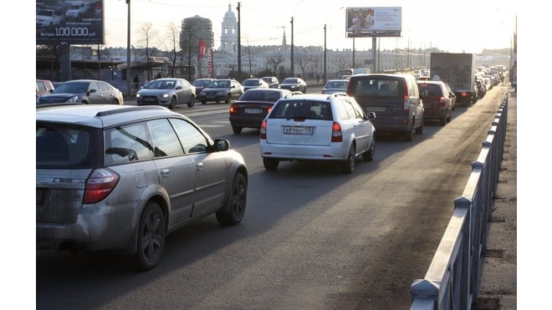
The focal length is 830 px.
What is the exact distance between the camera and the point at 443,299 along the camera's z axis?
11.1ft

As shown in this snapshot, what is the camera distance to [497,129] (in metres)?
13.7

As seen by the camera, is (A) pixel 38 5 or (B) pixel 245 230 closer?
(B) pixel 245 230

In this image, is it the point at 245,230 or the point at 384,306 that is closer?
the point at 384,306

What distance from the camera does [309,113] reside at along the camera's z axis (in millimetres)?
14750

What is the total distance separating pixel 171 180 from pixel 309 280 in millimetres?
1665

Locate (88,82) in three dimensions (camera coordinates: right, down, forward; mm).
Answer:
(-7549, -2925, 33344)

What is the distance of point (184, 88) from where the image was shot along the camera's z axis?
4259cm

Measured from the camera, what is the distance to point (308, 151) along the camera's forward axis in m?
14.6

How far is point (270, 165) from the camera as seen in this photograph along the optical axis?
15297mm

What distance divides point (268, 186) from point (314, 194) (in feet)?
3.55

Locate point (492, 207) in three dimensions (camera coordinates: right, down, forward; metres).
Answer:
(2.87, 0.70, 11.02)

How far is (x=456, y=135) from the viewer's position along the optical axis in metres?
25.0

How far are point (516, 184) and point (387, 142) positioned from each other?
853 centimetres

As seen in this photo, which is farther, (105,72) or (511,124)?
(105,72)

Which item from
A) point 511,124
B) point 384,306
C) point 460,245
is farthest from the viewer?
point 511,124

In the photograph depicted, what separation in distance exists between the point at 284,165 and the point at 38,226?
9766mm

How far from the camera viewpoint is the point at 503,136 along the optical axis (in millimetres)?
17781

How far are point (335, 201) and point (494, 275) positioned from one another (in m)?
4.16

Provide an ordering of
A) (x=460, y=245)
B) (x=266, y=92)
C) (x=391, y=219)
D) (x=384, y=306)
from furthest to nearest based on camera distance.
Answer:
(x=266, y=92), (x=391, y=219), (x=384, y=306), (x=460, y=245)

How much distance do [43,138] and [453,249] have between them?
4.41m

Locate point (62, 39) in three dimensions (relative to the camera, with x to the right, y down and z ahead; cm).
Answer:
(-1605, -867, 6228)

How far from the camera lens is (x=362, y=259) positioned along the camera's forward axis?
791 cm
